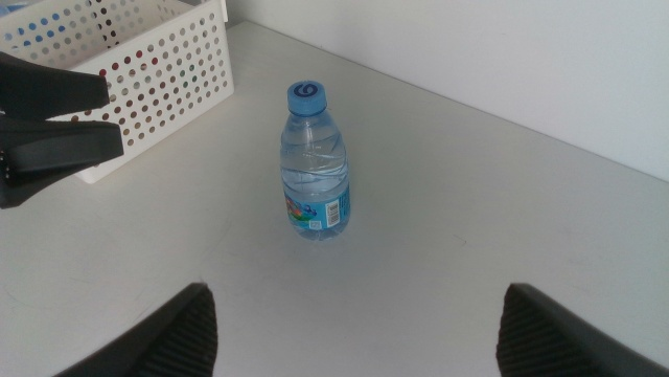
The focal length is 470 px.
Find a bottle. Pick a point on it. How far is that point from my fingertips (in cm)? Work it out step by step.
Where the fingertips would meet: at (356, 318), depth ≈ 11.9 cm
Bottle: at (315, 162), depth ≈ 41.1 cm
Forward = object depth - fingertip depth = 41.1 - 11.9 = 29.2 cm
Right of the fingertips ≈ -1.8 cm
Down from the fingertips ≈ -5.6 cm
Straight-line distance = sqrt(forward^2 + right^2 + down^2) = sqrt(29.2^2 + (-1.8)^2 + (-5.6)^2) = 29.8 cm
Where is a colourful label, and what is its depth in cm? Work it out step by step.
Location: (317, 216)
Edge pixels: (289, 214), (349, 207)
Size in pixels = sqrt((349 - 289)^2 + (214 - 207)^2) = 60 px
Physical size ≈ 6.0 cm
Distance from the camera = focal length * physical size / size in pixels = 470 * 6.0 / 60 = 47.0 cm
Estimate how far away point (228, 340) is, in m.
0.404
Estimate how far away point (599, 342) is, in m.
0.086
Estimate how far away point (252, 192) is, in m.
0.535
